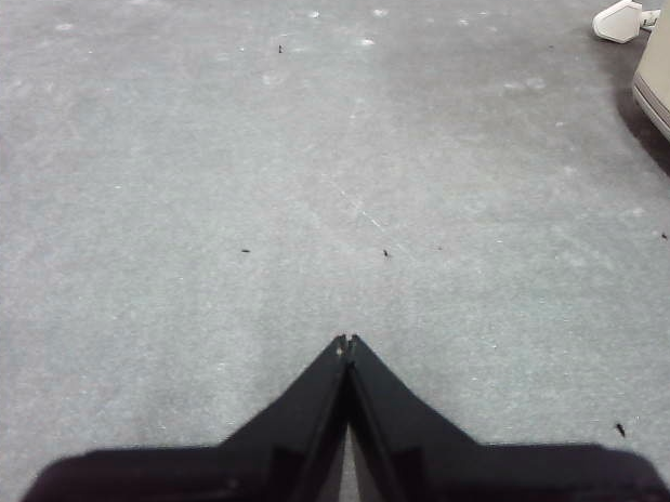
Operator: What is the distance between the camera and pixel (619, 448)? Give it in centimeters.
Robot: I'd estimate 17.8 cm.
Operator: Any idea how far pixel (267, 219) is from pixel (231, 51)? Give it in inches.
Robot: 8.9 in
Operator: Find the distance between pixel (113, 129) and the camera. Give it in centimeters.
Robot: The camera is 34.1 cm from pixel (113, 129).
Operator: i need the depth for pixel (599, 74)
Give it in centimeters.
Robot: 38.5 cm.
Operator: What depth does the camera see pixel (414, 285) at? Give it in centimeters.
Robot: Approximately 23.6 cm.
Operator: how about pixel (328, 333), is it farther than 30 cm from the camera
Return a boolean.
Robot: false
